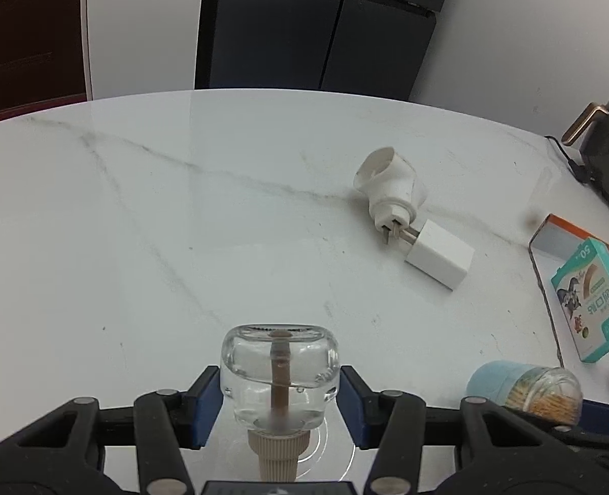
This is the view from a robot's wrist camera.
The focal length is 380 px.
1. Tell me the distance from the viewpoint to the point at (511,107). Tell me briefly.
The range from the camera to the point at (511,107) is 106.5 cm.
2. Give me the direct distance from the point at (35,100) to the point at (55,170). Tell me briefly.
The point at (55,170) lies at a distance from the point at (35,100) of about 193.1 cm.
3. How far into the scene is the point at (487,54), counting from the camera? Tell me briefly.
In this image, the depth of the point at (487,54) is roughly 110.0 cm.
